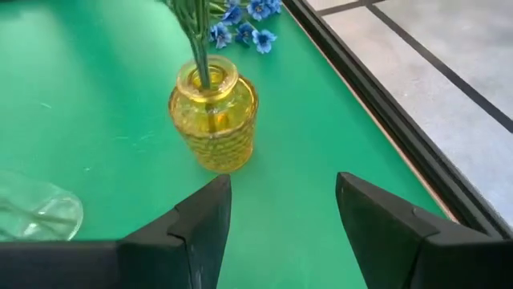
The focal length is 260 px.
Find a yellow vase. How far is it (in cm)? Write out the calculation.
Pixel: (212, 112)
Endpoints: (182, 135), (253, 89)
Apparent span = √((253 - 182)² + (135 - 89)²) = 85 px
Real span ≈ 6.7 cm
Depth = focal length × real span / apparent span = 260 × 6.7 / 85 = 20.5 cm
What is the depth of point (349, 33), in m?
1.645
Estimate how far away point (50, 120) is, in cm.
29.4
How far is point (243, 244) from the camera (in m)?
0.217
